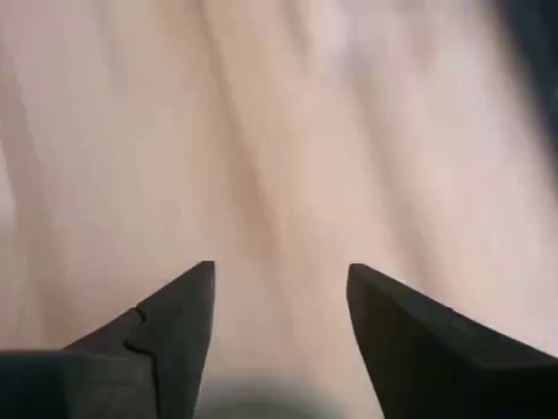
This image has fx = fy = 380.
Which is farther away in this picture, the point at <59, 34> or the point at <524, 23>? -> point at <524, 23>
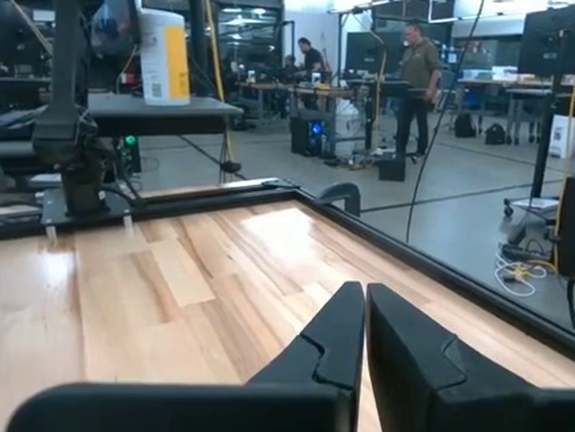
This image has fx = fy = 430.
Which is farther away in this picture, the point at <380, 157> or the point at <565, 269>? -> point at <380, 157>
